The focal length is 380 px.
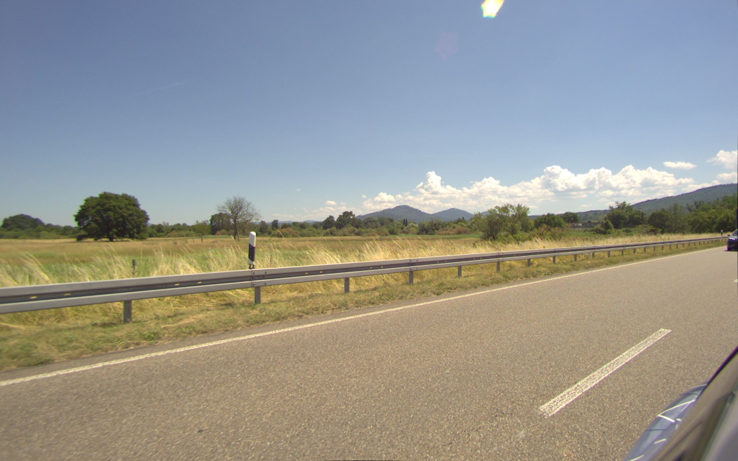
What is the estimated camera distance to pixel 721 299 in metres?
7.91

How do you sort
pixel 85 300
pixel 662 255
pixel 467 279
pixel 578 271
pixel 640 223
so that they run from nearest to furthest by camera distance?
pixel 85 300 < pixel 467 279 < pixel 578 271 < pixel 662 255 < pixel 640 223

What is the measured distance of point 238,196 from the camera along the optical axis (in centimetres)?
7813

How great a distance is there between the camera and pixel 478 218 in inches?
2270

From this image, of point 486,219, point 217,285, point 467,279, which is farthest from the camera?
point 486,219

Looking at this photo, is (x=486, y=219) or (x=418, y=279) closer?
(x=418, y=279)

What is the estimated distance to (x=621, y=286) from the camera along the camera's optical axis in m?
9.56

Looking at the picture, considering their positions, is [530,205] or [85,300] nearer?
[85,300]

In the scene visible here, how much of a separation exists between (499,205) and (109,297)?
5531 cm

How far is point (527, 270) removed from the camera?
11.8 m

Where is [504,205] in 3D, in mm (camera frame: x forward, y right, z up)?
(54008, 19854, 2791)

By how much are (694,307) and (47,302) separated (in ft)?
34.0

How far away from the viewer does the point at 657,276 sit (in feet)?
38.0

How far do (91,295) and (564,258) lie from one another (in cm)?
1567

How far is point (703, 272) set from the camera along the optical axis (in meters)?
12.5

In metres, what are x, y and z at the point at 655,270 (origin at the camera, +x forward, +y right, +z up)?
(13.20, 10.09, -1.46)

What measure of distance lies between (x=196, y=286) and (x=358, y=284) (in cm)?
473

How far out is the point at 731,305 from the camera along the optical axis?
7.34m

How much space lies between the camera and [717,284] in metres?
9.91

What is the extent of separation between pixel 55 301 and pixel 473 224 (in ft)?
190

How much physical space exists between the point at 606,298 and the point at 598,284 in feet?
7.86

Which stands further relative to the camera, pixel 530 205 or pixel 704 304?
pixel 530 205

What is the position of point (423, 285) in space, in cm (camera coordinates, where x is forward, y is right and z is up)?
(897, 140, -134)
